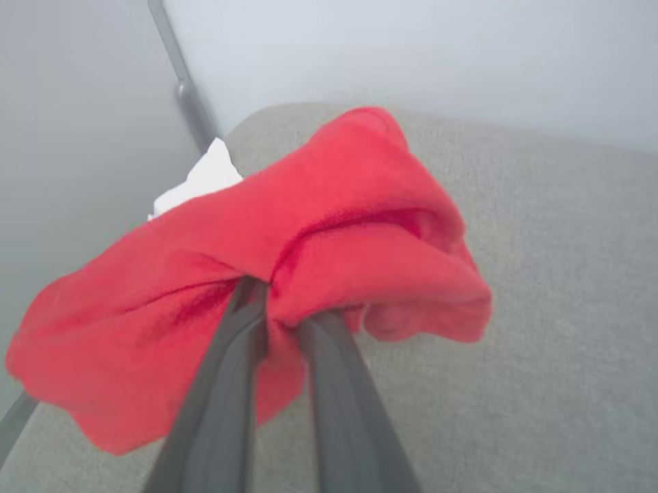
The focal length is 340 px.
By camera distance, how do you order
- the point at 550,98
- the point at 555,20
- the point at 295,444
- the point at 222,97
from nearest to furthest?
the point at 295,444, the point at 555,20, the point at 550,98, the point at 222,97

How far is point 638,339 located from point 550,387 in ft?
0.24

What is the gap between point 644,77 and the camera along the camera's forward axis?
390 millimetres

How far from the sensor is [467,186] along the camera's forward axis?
31.7 cm

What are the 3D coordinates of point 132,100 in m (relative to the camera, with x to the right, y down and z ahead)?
(-0.321, -0.239, 0.509)

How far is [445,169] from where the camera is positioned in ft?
1.09

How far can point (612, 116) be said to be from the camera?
435 millimetres

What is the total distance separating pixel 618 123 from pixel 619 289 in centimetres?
31.6

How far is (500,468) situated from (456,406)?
0.120 feet

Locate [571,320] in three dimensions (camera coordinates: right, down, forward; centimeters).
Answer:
(16.2, 4.9, 23.6)

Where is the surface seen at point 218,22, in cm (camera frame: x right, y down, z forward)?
(-18.8, -38.2, 53.7)

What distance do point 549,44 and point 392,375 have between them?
433 mm

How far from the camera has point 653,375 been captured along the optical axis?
21.3 cm

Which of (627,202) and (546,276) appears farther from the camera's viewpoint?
(627,202)

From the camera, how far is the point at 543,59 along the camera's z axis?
1.364ft

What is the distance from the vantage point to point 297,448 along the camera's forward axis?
19.8 centimetres

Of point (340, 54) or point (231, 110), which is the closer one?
point (340, 54)

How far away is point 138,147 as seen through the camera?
53.9 centimetres

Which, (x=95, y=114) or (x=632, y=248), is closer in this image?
(x=632, y=248)

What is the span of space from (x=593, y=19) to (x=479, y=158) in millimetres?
216

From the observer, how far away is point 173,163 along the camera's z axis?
24.93 inches

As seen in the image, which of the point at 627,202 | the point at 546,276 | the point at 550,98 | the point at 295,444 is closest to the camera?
the point at 295,444

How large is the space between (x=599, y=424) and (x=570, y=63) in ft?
1.34
